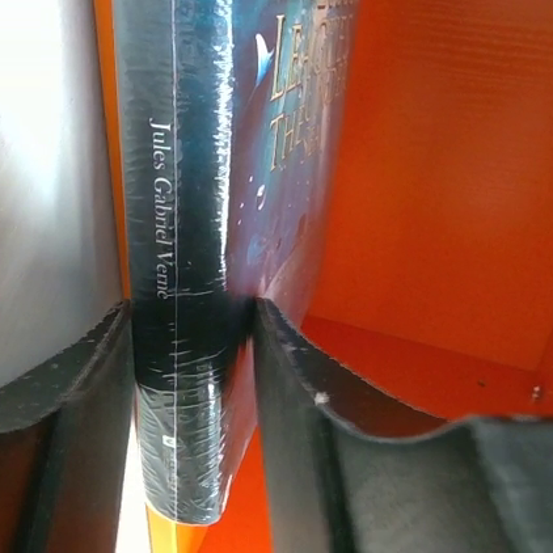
What distance lies between the cover at (236, 15) and the tips of the gripper in centimetres? Roughly is fine. Answer: Looks like 8 cm.
